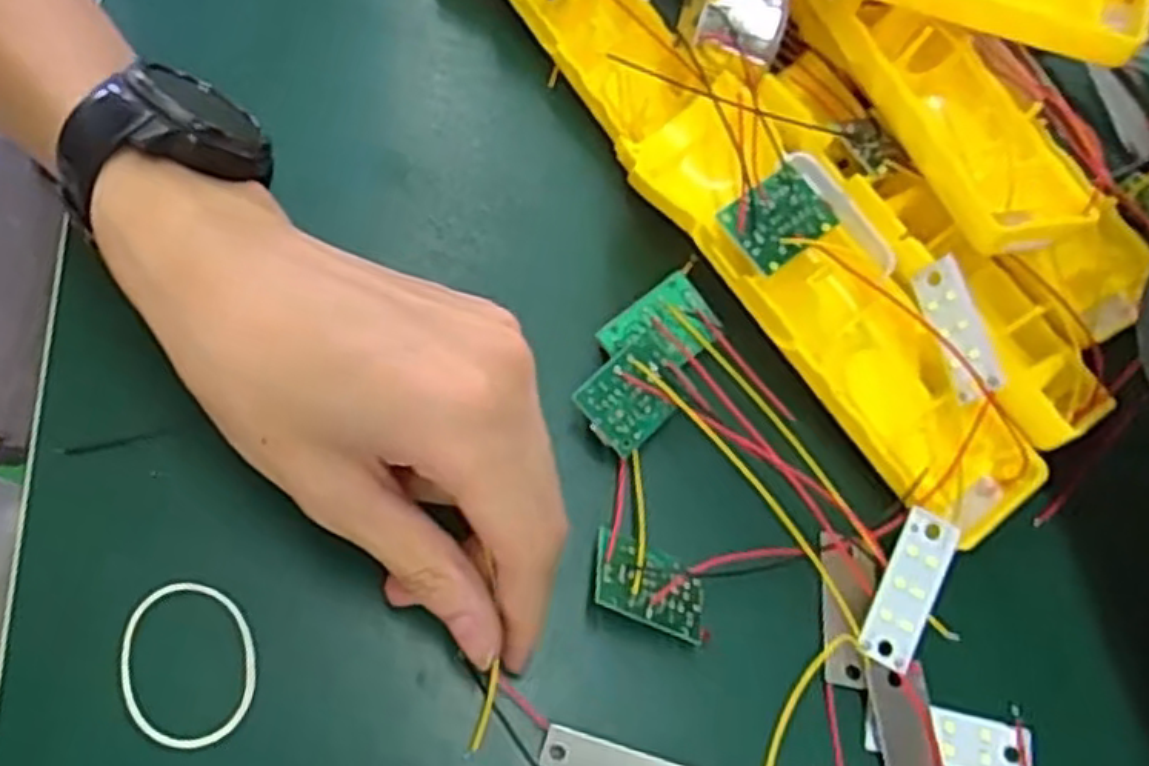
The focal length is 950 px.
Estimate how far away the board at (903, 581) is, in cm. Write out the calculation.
Edges: (939, 515), (880, 665)
Actual size ~ 4.7 cm
Size in the image = sqrt((939 - 880)**2 + (665 - 515)**2) = 161 px
Distance = focal length * actual size / size in the image = 950 * 4.7 / 161 = 27.7 cm
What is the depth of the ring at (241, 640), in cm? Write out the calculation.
Edges: (187, 581), (187, 752)
Actual size ~ 5.0 cm
Size in the image = 752 - 581 = 171 px
Distance = focal length * actual size / size in the image = 950 * 5.0 / 171 = 27.8 cm
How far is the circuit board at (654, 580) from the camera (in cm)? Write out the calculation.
Edges: (593, 564), (703, 612)
Actual size ~ 3.5 cm
Size in the image = sqrt((703 - 593)**2 + (612 - 564)**2) = 120 px
Distance = focal length * actual size / size in the image = 950 * 3.5 / 120 = 27.7 cm
